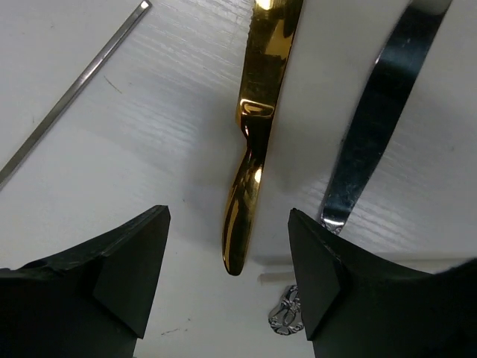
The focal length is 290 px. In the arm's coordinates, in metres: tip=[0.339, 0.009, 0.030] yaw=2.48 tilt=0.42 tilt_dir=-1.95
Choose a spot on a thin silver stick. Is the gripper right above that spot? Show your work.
Thin silver stick: pixel (138, 14)
Going straight down, the gripper lands at: (231, 197)
Gap right in the image: about -0.042 m
Gap up in the image: about 0.089 m
Image right, in the arm's axes = (cos(yaw), sin(yaw)) = (cos(2.48), sin(2.48)) = (-0.789, 0.614)
Image up, in the arm's axes = (-sin(yaw), cos(yaw)) = (-0.614, -0.789)
Move = gap right * image right + gap up * image up = -0.042 * (-0.789, 0.614) + 0.089 * (-0.614, -0.789) = (-0.022, -0.096) m
Target = tip + move = (0.339, 0.009) + (-0.022, -0.096) = (0.317, -0.087) m
Length of the move = sqrt((-0.022)^2 + (-0.096)^2) = 0.098 m
Lined up (within 0.02 m)? 0.098 >= 0.02, so no
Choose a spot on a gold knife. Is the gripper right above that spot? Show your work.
Gold knife: pixel (276, 18)
Going straight down, the gripper lands at: (231, 197)
Gap right in the image: about 0.019 m
Gap up in the image: about 0.088 m
Image right, in the arm's axes = (cos(yaw), sin(yaw)) = (cos(2.48), sin(2.48)) = (-0.789, 0.614)
Image up, in the arm's axes = (-sin(yaw), cos(yaw)) = (-0.614, -0.789)
Move = gap right * image right + gap up * image up = 0.019 * (-0.789, 0.614) + 0.088 * (-0.614, -0.789) = (-0.069, -0.058) m
Target = tip + move = (0.339, 0.009) + (-0.069, -0.058) = (0.270, -0.049) m
Length of the move = sqrt((-0.069)^2 + (-0.058)^2) = 0.090 m
Lined up (within 0.02 m)? 0.090 >= 0.02, so no
